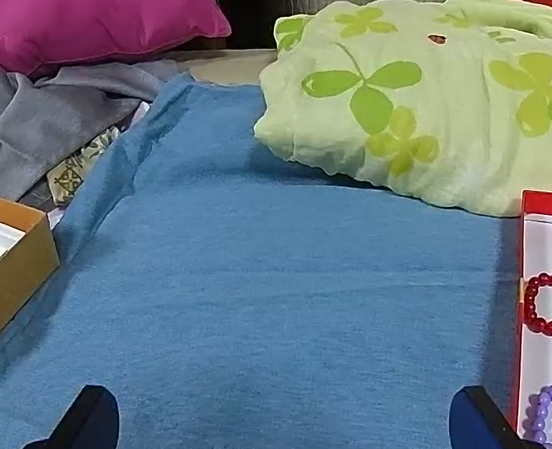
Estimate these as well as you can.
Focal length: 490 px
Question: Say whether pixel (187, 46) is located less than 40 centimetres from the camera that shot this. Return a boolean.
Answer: false

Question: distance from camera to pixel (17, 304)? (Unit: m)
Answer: It's about 0.384 metres away.

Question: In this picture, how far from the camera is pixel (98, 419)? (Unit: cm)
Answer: Pixel (98, 419) sits about 9.6 centimetres away.

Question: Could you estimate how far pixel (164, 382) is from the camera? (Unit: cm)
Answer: 30.1 centimetres from the camera.

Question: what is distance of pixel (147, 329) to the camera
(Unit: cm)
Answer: Roughly 34.6 centimetres.

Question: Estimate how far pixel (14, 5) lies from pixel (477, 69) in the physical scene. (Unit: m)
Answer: I'd say 0.665 metres.

